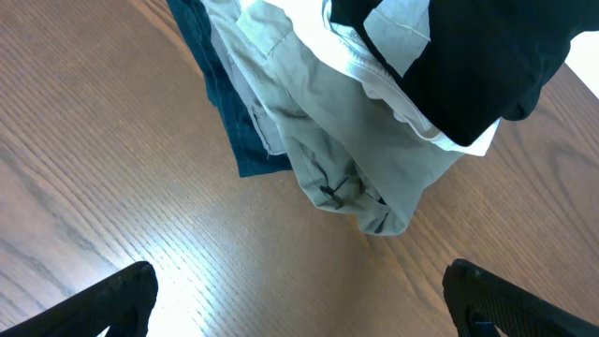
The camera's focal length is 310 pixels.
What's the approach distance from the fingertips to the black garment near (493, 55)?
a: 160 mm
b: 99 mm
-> a
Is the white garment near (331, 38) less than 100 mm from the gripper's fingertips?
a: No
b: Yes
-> a
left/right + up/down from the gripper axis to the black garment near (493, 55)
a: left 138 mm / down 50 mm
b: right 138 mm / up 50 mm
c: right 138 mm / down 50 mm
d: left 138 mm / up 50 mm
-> b
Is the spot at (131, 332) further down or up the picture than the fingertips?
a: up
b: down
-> b
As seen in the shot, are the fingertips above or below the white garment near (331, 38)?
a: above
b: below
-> b
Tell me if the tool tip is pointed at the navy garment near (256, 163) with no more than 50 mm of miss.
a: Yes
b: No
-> b
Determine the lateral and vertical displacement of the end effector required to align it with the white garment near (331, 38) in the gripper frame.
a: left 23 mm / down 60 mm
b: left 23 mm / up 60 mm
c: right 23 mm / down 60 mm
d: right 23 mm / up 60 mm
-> d
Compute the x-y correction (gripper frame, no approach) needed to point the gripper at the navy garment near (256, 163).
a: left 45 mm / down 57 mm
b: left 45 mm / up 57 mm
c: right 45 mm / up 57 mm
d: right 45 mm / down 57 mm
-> a
